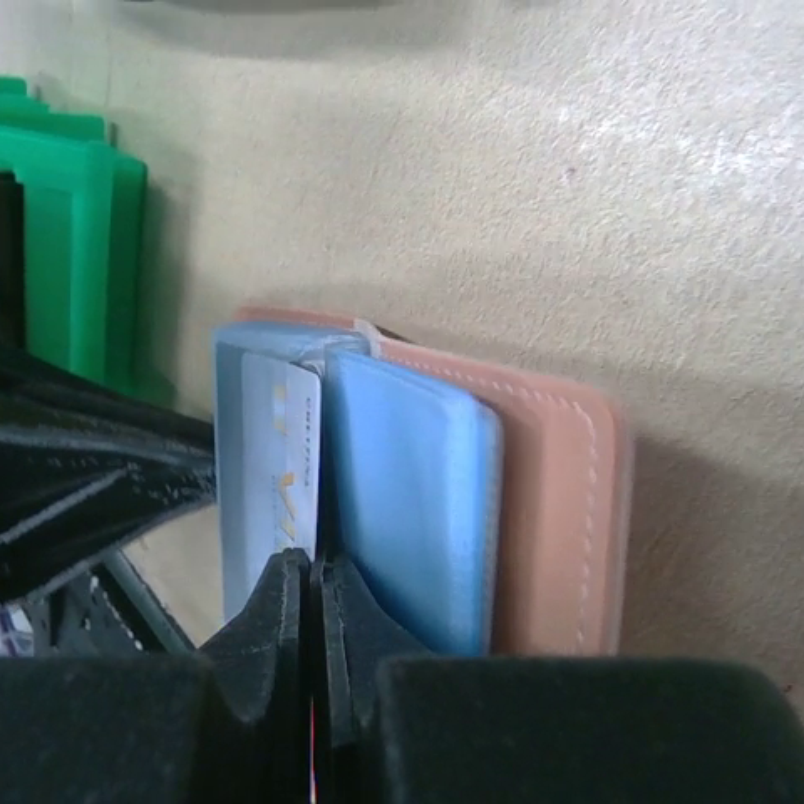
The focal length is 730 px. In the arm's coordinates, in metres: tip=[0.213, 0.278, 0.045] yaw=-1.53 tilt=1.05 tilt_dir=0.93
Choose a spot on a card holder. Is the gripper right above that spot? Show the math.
Card holder: pixel (560, 419)
Spot straight below the gripper: (315, 541)
Gap right in the picture ≈ 0.054 m
Gap up in the picture ≈ 0.036 m
Picture right, in the arm's axes = (cos(yaw), sin(yaw)) = (cos(-1.53), sin(-1.53)) = (0.041, -0.999)
Picture up, in the arm's axes = (-sin(yaw), cos(yaw)) = (0.999, 0.041)
Move = gap right · picture right + gap up · picture up = 0.054 · (0.041, -0.999) + 0.036 · (0.999, 0.041) = (0.038, -0.052) m
New position = tip + move = (0.213, 0.278) + (0.038, -0.052) = (0.251, 0.226) m
Length of the move = √(0.038² + (-0.052)²) = 0.064 m
Lined up (within 0.02 m)? 0.064 ≥ 0.02, so no
